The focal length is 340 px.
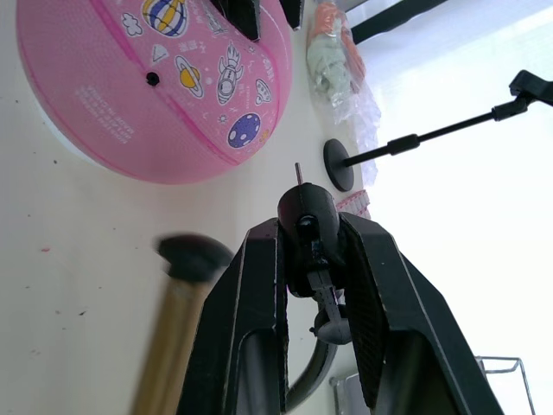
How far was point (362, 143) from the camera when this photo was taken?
0.72 m

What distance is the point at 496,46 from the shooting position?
76.2 cm

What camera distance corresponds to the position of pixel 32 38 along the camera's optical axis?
180 millimetres

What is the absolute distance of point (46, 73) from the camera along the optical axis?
0.19 m

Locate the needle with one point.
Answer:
(299, 171)

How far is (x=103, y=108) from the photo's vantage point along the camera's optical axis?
19.7 cm

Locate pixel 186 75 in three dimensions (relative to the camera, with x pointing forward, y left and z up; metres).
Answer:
(0.197, 0.054, 0.075)

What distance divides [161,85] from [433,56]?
0.85 metres

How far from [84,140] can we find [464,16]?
94.2 centimetres

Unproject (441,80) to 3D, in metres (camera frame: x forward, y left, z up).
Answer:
(0.817, -0.396, 0.299)

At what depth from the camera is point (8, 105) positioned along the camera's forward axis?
226mm

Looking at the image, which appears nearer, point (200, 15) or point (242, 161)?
point (200, 15)

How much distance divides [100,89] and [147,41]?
0.127 feet

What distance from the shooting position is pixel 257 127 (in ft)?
0.79

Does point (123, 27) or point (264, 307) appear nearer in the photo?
point (264, 307)

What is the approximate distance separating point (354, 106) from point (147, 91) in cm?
48.8

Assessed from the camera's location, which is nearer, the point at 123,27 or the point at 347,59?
the point at 123,27

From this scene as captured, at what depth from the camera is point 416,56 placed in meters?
0.87
